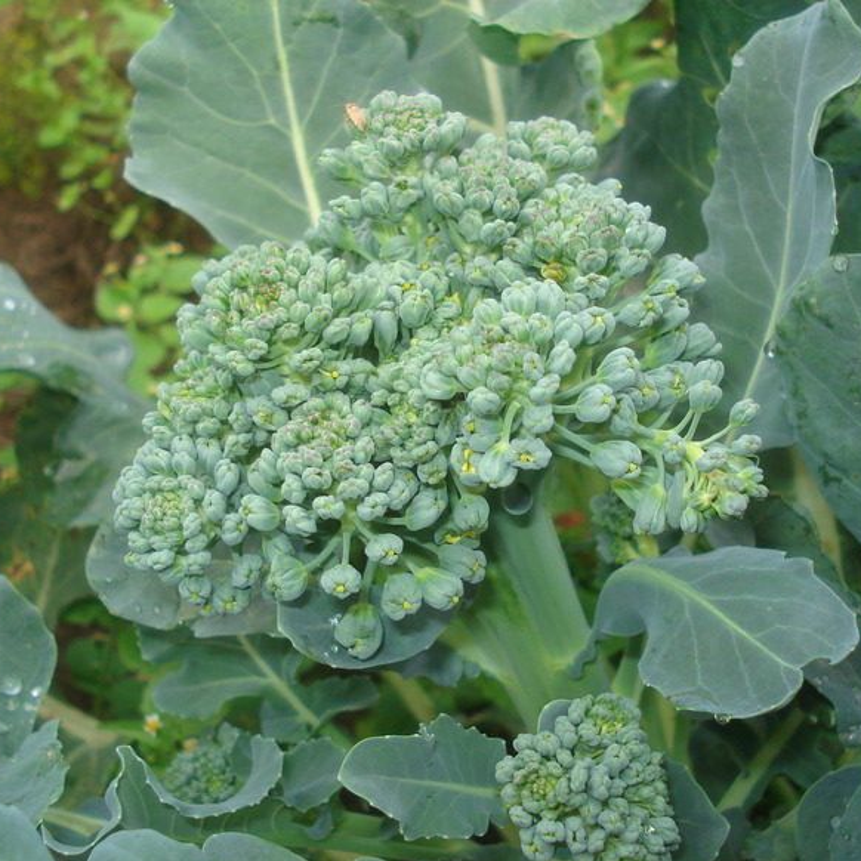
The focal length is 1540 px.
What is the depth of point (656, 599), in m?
0.333
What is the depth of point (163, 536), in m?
0.333
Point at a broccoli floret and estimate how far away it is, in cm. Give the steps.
Pixel: (425, 377)
Edges: (119, 528), (682, 258)
Size in the image = sqrt((682 - 119)^2 + (528 - 258)^2) = 624 px
Physical size ≈ 13.5 cm
Depth = focal length * physical size / size in the image = 1540 * 13.5 / 624 = 33.3 cm
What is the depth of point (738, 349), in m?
0.384
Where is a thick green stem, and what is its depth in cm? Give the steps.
Pixel: (528, 614)
Edges: (517, 517), (534, 727)
Size in the image = sqrt((534 - 517)^2 + (727 - 517)^2) = 211 px
Physical size ≈ 5.1 cm
Depth = focal length * physical size / size in the image = 1540 * 5.1 / 211 = 37.2 cm
